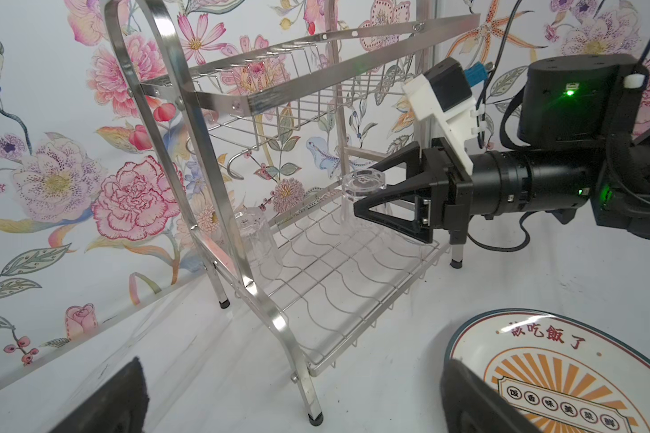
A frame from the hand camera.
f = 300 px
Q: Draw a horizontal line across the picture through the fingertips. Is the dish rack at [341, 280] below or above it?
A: In the picture, the dish rack at [341, 280] is above the fingertips.
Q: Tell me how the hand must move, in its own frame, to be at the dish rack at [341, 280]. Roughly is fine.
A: Go 8cm to the right, 24cm down and 34cm forward.
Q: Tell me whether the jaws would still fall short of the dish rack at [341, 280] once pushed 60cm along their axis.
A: No
